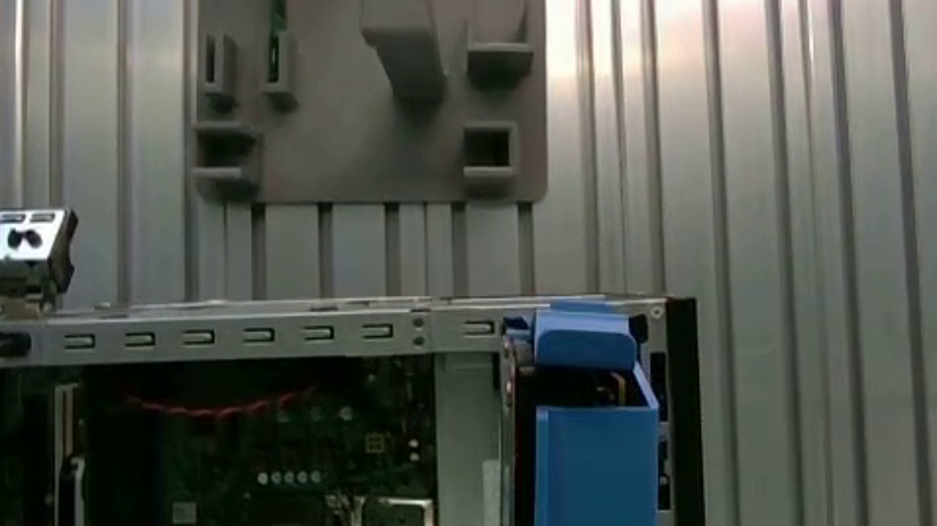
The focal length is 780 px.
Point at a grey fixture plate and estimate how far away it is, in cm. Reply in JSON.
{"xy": [350, 105], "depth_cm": 45.8}
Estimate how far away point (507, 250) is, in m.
0.464
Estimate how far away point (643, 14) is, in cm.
47.7
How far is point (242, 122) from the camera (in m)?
0.453
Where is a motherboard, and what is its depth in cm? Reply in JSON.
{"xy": [193, 503], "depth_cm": 43.3}
